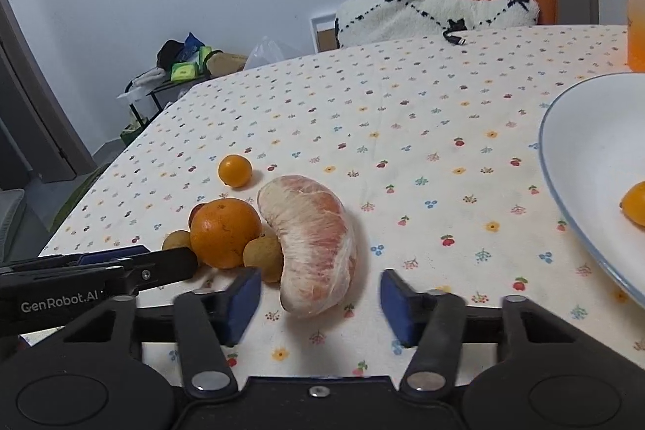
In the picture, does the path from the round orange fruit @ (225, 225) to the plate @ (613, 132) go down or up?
up

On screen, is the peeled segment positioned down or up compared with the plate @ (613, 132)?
down

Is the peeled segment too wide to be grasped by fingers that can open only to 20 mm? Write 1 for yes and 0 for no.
1

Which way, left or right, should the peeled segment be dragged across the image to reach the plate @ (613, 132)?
right

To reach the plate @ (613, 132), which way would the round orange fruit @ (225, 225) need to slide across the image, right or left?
right

